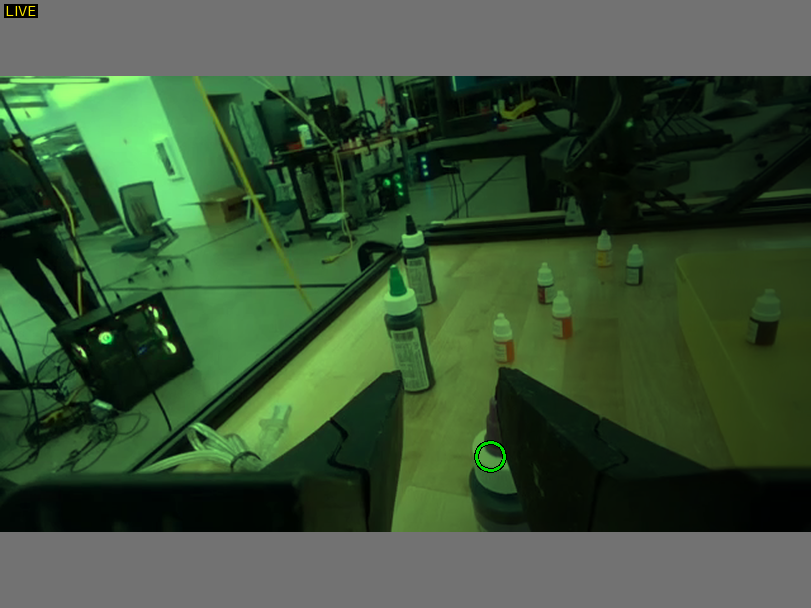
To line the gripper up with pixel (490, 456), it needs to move 3.3cm right.
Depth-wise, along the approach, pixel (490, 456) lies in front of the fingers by 7.8cm.
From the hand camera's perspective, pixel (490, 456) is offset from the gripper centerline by 9.1cm down.
